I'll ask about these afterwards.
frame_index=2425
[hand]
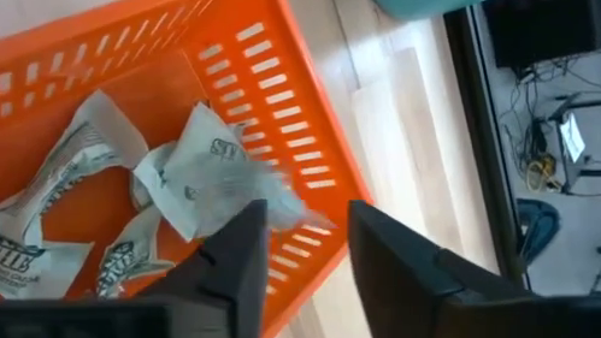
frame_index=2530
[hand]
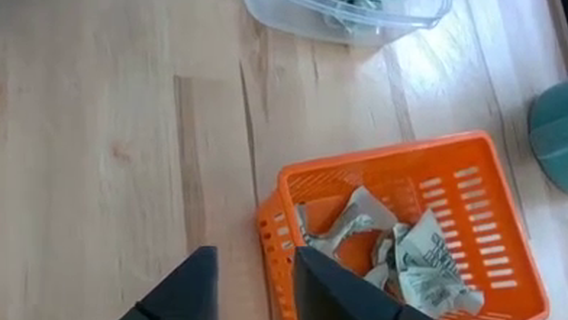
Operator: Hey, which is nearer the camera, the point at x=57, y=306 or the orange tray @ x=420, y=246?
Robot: point at x=57, y=306
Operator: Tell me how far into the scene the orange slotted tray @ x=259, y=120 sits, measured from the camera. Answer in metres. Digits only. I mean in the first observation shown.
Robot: 0.170
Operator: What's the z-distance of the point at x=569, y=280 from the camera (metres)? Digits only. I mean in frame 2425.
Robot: 2.851
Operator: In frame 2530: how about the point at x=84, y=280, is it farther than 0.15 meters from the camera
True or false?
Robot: true
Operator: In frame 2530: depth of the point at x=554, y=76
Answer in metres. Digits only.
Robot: 0.464
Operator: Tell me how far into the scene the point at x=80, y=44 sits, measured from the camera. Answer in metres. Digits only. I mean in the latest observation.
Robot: 0.247
